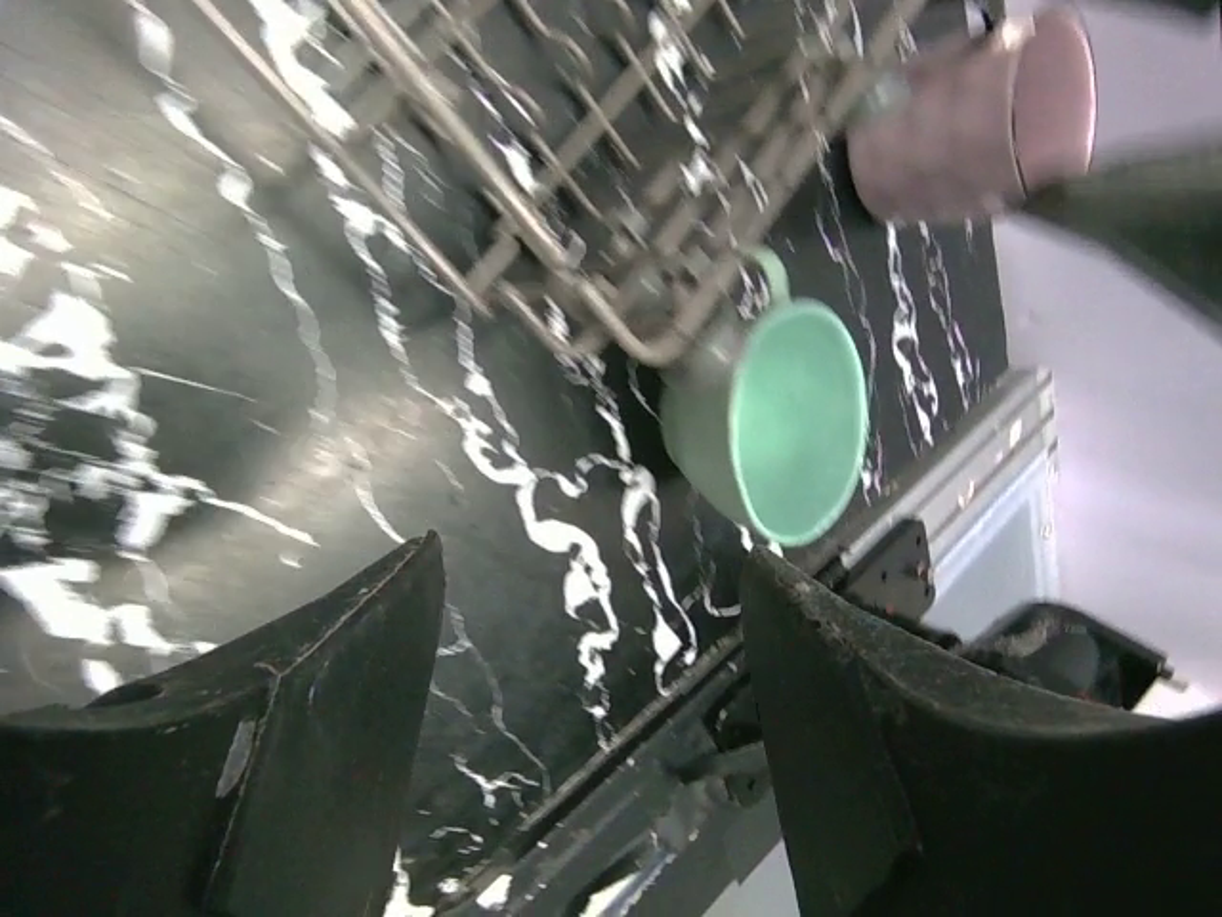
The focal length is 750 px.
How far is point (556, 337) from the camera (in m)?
0.289
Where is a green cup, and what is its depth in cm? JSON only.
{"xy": [766, 415], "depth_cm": 33.6}
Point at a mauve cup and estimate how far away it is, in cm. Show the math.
Position in the image: (995, 123)
Endpoints: (946, 44), (1006, 207)
Apparent size = √((1006 − 946)² + (207 − 44)²) = 174 px
Physical size ≈ 8.0 cm
Distance = focal length × physical size / apparent size = 750 × 8.0 / 174 = 34.5 cm
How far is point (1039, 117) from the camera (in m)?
0.351
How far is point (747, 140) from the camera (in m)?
0.253
